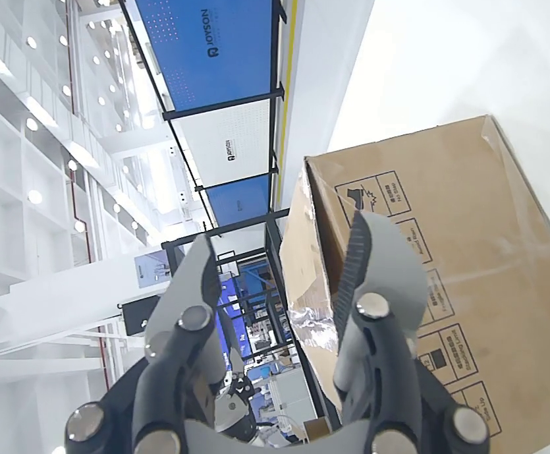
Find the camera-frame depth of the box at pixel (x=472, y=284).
20.8 centimeters
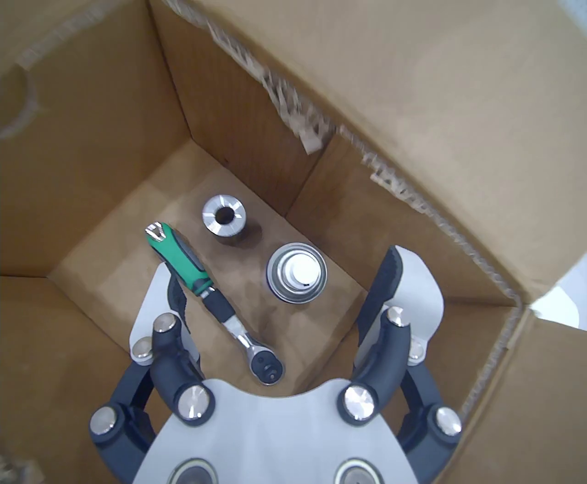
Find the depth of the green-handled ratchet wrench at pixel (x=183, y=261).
21.4 centimeters
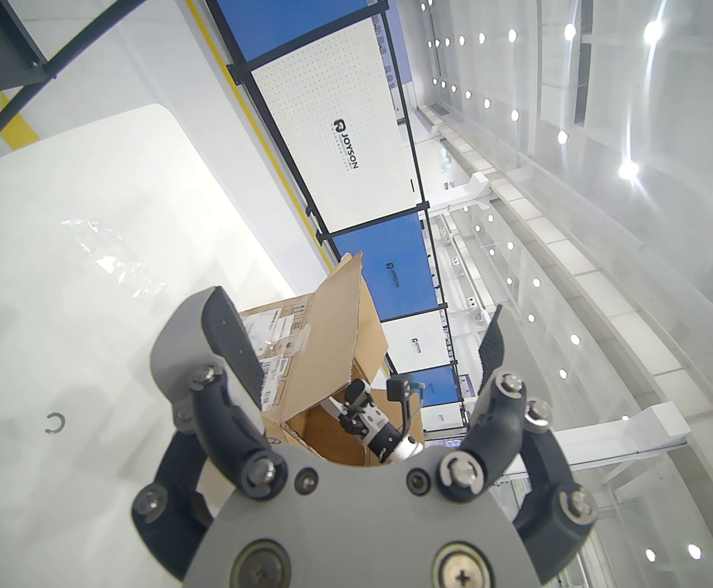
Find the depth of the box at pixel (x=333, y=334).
31.2 centimeters
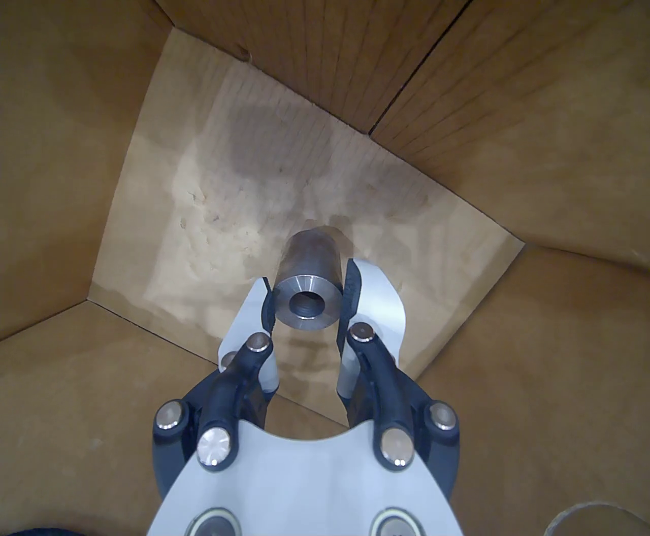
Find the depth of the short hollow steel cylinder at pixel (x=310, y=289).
11.3 centimeters
